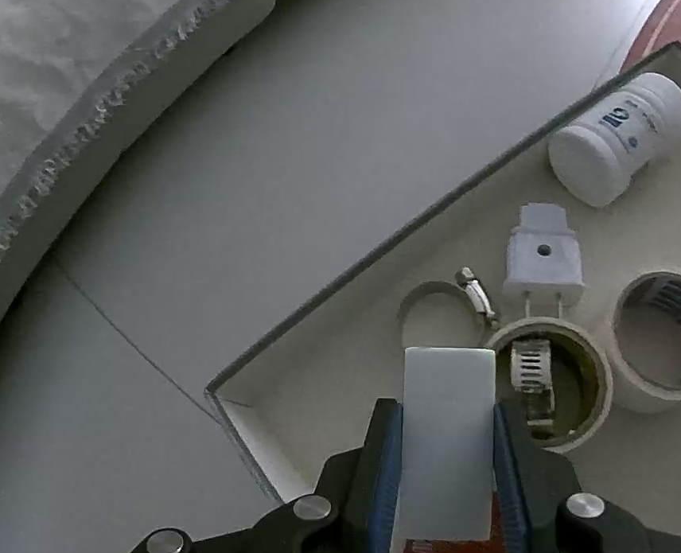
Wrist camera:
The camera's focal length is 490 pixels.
Not the pixel distance, the real one: how far is the surface at x=332, y=160 from the sofa at x=84, y=12?
(1) 469 mm
(2) 985 mm
(3) 223 mm
(4) 106 mm
(1) 469 mm
Work out how far the sofa at x=84, y=12 is from the camera's viewpoint.
(1) 245 mm
(2) 121 mm
(3) 495 mm
(4) 1000 mm
(3) 495 mm
distance camera the surface at x=332, y=302
(1) 182 mm
(2) 119 mm
(1) 182 mm
Between the surface at x=212, y=509 and the surface at x=659, y=318, what's the distance?
(1) 621 mm
(2) 429 mm
(1) 621 mm
Quick one: depth of the surface at x=405, y=13?
(1) 3623 mm
(2) 478 mm
(3) 1845 mm
(4) 939 mm
(4) 939 mm
Determine whether the surface at x=332, y=160 is positioned farther from the camera than the surface at x=212, y=509.
(1) Yes
(2) No
(1) Yes
